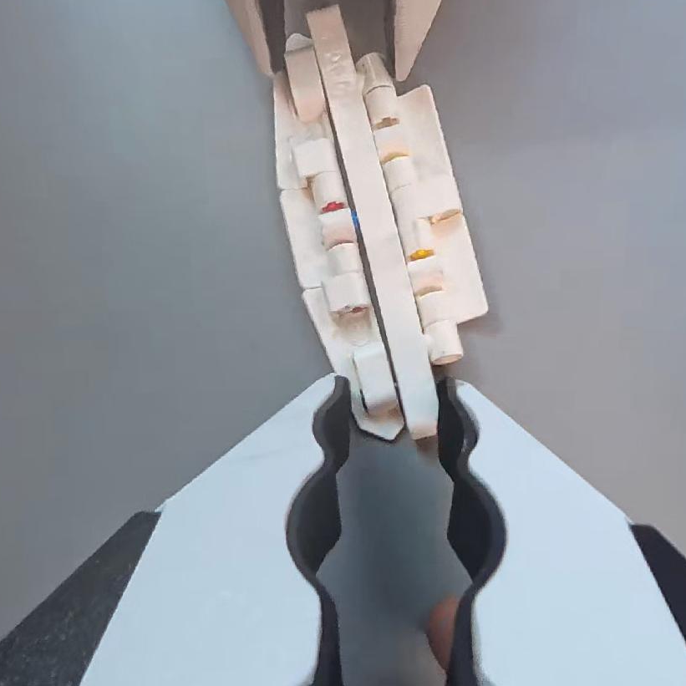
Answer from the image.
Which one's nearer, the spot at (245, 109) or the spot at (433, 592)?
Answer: The spot at (433, 592).
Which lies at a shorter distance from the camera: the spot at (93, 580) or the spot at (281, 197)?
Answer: The spot at (93, 580).
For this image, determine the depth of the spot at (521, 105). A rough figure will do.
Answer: Roughly 17 centimeters.
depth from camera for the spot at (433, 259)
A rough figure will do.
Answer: Roughly 16 centimeters.
